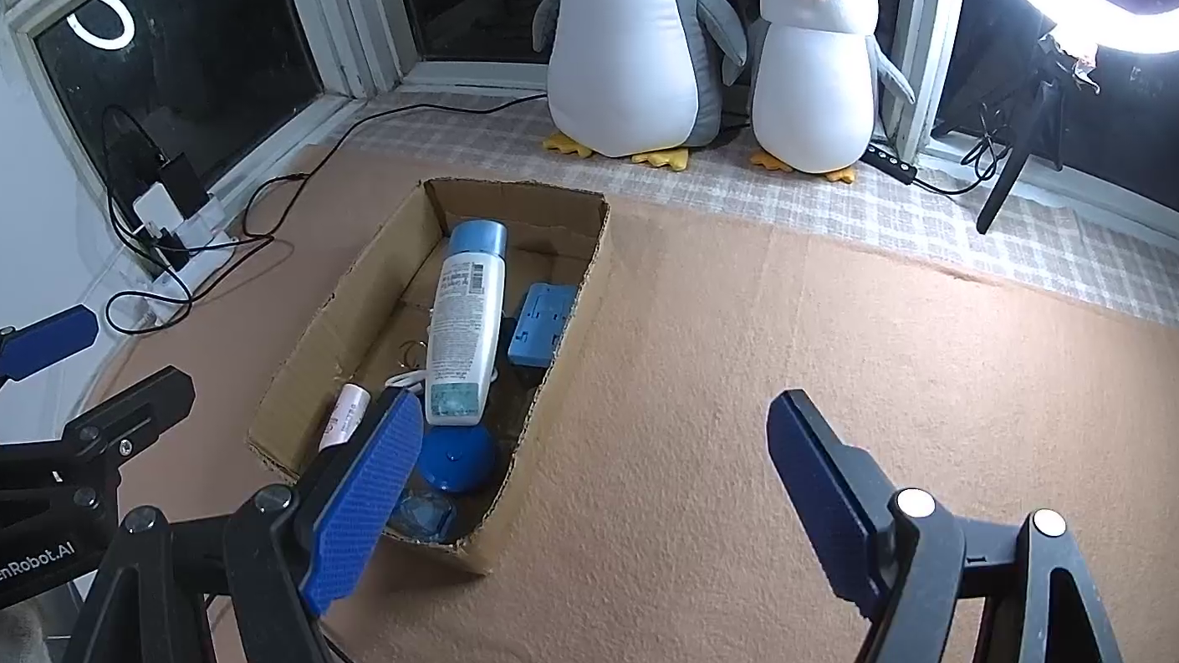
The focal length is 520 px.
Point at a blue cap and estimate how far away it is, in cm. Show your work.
Position in the image: (476, 236)
Opposite edges: (449, 237), (506, 239)
Size in the image = sqrt((506 - 449)**2 + (239 - 237)**2) = 57 px
Actual size ~ 4.1 cm
Distance from the camera = focal length * actual size / size in the image = 520 * 4.1 / 57 = 37.4 cm
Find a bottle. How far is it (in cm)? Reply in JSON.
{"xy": [467, 308], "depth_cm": 32.1}
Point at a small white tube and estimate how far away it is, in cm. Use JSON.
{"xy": [350, 401], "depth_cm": 30.8}
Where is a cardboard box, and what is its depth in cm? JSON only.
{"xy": [370, 326], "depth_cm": 36.7}
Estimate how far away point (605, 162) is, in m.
0.52
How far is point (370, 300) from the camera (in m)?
0.37
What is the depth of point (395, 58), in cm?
68.3
